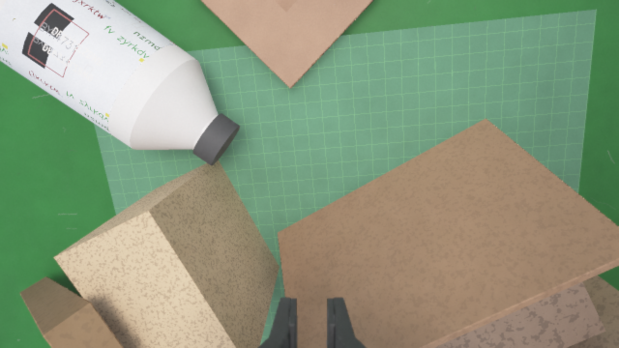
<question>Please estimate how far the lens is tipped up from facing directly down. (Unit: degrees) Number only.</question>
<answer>15</answer>
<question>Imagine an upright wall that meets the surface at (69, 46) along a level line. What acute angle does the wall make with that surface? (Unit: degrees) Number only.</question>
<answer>79</answer>
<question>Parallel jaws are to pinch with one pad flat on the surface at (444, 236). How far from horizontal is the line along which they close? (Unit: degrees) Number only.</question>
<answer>23</answer>
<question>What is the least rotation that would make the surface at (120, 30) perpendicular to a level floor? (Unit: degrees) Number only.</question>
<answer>38</answer>
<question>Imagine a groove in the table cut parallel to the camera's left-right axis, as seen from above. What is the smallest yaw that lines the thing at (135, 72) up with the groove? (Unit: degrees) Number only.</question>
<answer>36</answer>
